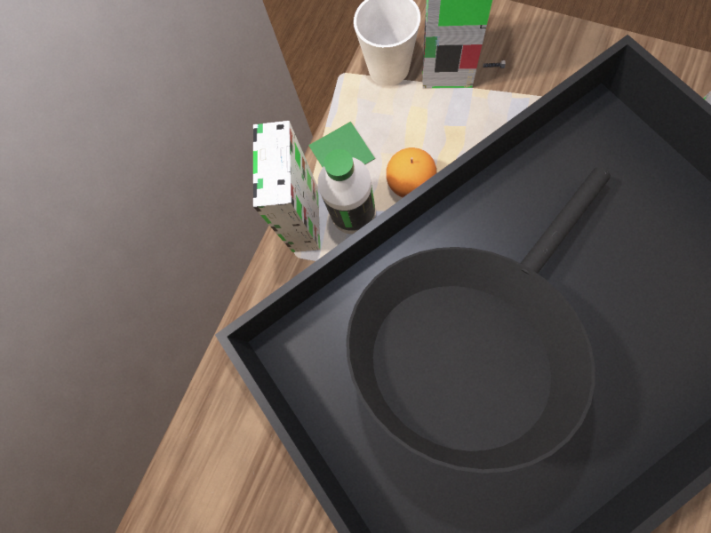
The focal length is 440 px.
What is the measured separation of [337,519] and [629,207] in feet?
1.627

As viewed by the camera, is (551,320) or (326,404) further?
(326,404)

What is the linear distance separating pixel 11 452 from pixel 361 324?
671 mm

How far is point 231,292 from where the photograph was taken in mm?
1275

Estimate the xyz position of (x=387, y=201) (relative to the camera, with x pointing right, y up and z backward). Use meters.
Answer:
(0.042, 0.087, -0.591)

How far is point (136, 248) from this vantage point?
0.825 m

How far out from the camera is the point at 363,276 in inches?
22.31

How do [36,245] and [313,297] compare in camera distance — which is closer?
[313,297]

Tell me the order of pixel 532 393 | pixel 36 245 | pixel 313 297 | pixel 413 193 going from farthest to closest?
pixel 36 245 → pixel 313 297 → pixel 413 193 → pixel 532 393

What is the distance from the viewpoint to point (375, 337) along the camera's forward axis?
49.0 centimetres

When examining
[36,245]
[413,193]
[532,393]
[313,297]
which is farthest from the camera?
[36,245]

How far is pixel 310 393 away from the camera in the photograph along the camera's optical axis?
0.537 metres

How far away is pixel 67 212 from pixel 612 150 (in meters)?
0.764

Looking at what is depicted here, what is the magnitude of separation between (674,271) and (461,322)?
0.267 m

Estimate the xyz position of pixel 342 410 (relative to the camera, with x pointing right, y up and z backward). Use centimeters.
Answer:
(-1.5, -17.2, -52.9)

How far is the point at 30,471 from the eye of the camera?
2.582ft

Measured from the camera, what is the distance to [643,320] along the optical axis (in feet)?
1.703

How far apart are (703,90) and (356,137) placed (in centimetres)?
46.0

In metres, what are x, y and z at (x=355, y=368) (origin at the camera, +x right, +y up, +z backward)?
(0.000, -0.100, -0.436)

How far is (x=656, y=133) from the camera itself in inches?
22.58

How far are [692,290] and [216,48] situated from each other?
838 millimetres

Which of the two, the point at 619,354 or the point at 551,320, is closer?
the point at 551,320

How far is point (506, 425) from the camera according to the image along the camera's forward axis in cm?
43.3
